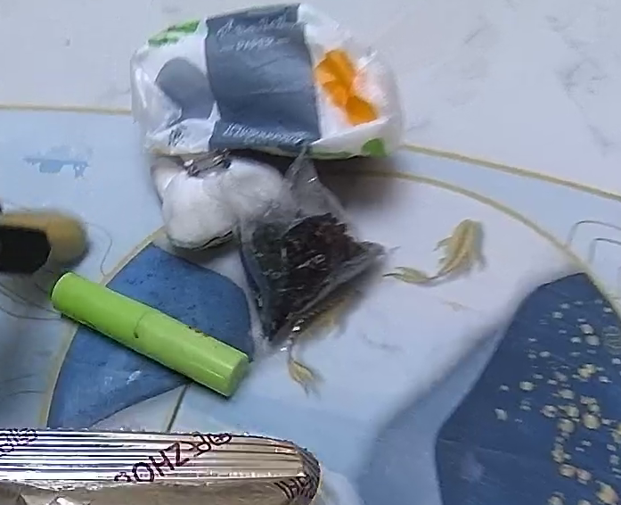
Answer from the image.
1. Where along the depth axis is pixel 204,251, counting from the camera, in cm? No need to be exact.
28
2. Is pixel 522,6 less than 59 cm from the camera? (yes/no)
yes
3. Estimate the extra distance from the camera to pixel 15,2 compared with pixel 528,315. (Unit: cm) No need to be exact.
15
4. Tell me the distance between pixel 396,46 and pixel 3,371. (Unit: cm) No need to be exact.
28
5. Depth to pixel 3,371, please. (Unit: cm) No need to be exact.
24
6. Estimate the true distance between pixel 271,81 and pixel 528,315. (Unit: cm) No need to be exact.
14
